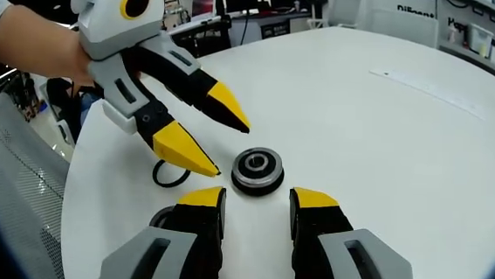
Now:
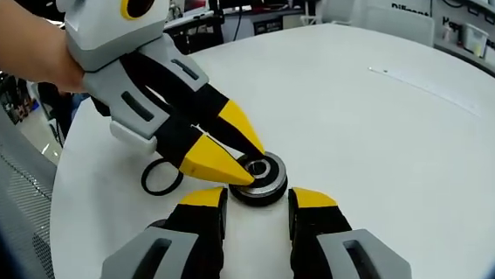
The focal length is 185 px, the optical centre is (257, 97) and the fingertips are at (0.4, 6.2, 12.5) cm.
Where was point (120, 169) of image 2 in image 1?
[129, 165]
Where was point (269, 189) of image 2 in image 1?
[266, 180]
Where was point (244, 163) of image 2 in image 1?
[246, 157]
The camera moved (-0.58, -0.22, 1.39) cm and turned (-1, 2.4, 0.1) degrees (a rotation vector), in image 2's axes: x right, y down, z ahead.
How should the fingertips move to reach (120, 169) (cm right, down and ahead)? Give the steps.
Same point in image 1: (129, 165)
Lens distortion: too large to triangulate
Depth by eye ≈ 14.8 cm
Right of the camera ≈ -14.7 cm
Down from the camera ≈ 7.7 cm
Offset = (right, down, depth) - fingertips = (-14.7, 7.7, 14.8) - (0.4, 6.2, 12.5) = (-15.1, 1.5, 2.3) cm
Between the fingers? no
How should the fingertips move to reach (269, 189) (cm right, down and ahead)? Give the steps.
Same point in image 1: (266, 180)
Lens distortion: too large to triangulate
Depth by eye ≈ 11.3 cm
Right of the camera ≈ 0.8 cm
Down from the camera ≈ 6.2 cm
Offset = (right, down, depth) - fingertips = (0.8, 6.2, 11.3) - (0.4, 6.2, 12.5) = (0.4, 0.0, -1.2) cm
Between the fingers? yes
